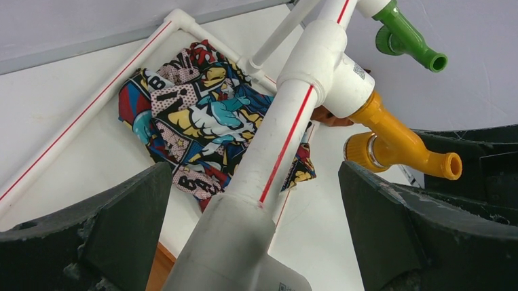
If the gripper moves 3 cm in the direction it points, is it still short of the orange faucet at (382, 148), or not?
yes
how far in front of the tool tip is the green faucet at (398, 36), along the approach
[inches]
7.6 in ahead.
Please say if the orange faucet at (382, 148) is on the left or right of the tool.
Right.
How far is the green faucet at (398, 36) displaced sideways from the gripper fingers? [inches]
6.1 in to the right, approximately.
